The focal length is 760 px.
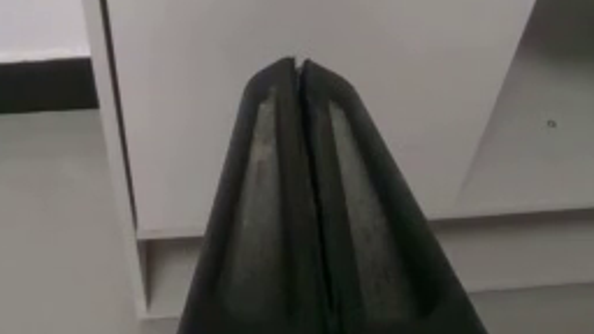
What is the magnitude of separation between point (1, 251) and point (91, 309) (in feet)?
0.316

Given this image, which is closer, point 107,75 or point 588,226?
point 107,75

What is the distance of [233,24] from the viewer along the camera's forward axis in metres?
0.369

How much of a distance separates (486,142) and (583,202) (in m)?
0.081

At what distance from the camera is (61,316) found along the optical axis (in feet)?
1.978

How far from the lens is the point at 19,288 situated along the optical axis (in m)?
0.610

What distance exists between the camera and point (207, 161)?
44.8 centimetres

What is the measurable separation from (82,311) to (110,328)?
0.089 ft

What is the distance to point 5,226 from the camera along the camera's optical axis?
2.095ft

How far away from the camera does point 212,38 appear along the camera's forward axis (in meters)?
0.373

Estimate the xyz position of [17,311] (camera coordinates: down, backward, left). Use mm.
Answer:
(117, -599, 229)

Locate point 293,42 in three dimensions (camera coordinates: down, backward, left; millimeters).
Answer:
(-65, -387, 3)

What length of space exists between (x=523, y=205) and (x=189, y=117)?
275mm

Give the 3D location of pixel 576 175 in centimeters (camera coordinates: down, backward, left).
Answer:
(0.5, -58.2, -20.7)

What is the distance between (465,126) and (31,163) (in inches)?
15.91

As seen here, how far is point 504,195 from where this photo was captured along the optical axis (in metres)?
0.565

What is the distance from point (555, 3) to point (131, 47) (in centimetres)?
44.7

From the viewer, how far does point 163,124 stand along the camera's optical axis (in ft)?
1.363

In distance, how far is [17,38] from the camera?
0.644 m
